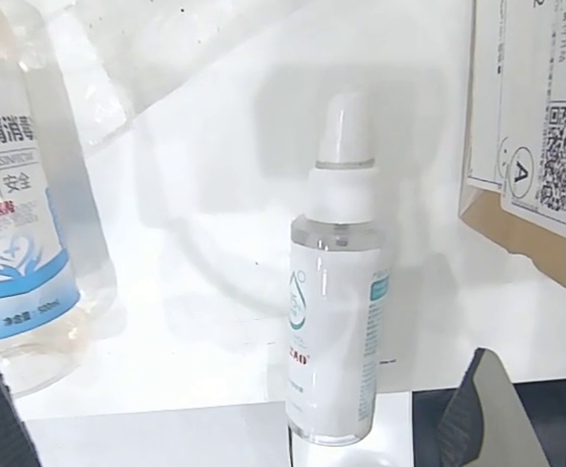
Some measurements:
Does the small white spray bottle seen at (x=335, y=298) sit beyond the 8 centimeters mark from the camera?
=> yes
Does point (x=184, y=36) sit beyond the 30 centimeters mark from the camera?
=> no
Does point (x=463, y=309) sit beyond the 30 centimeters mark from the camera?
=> no
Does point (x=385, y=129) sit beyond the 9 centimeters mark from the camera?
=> yes
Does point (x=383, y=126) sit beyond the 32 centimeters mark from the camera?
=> no
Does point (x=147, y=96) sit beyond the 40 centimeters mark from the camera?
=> no
